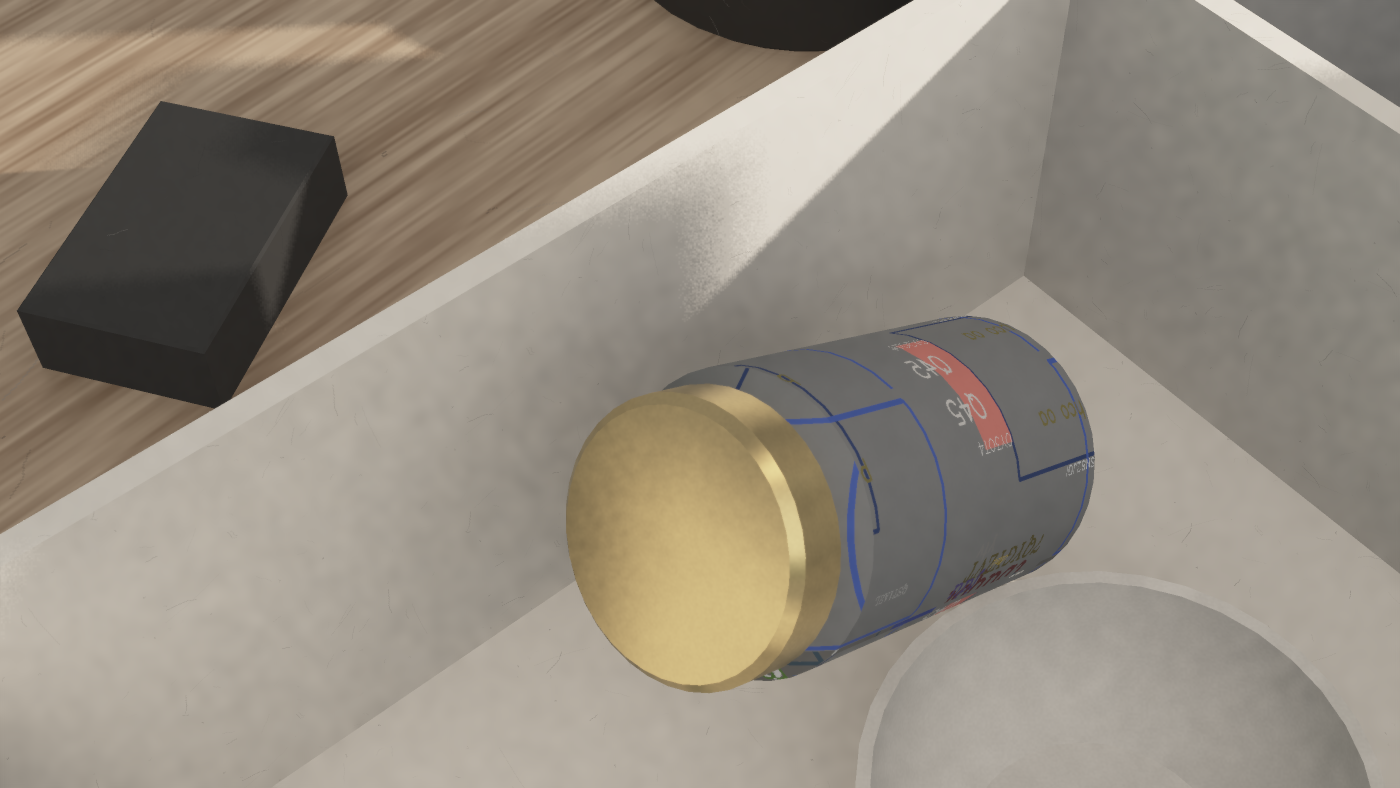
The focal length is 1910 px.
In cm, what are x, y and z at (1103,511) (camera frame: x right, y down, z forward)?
(10.0, 2.9, 47.3)

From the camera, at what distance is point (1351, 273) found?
16.50 inches

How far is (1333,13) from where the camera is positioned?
458 mm

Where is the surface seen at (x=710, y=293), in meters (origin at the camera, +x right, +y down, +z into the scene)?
(0.002, -0.022, 0.423)

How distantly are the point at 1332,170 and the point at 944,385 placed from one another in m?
0.101

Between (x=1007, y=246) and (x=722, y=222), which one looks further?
(x=1007, y=246)

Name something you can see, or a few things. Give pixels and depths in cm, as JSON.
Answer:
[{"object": "jar", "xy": [824, 498], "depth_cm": 33.9}]

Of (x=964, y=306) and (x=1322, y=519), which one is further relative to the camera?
(x=964, y=306)

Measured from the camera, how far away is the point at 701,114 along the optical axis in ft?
1.862

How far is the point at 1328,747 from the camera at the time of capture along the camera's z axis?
40.1cm

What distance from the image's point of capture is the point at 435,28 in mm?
594

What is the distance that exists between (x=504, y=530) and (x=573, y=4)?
230 millimetres

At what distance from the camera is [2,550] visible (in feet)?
1.083

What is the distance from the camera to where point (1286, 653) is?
1.330 ft

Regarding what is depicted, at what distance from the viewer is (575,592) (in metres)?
0.461

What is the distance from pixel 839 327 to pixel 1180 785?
0.442ft

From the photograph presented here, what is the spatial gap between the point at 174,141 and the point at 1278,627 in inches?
12.51

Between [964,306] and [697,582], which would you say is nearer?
[697,582]
